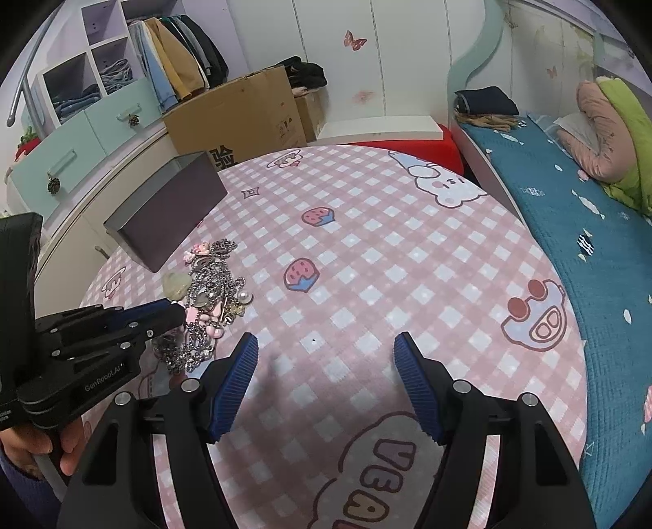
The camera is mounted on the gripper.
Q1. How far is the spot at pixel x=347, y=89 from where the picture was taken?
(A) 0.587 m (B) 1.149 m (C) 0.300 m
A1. B

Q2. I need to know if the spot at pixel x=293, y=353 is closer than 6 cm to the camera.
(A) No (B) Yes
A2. A

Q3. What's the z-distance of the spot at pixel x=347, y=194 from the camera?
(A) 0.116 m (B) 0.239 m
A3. B

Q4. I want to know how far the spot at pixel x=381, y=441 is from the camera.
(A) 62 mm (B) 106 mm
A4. B

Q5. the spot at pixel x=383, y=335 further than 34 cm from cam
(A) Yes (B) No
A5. B

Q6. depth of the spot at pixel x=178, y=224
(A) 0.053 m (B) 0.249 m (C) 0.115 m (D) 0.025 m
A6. B

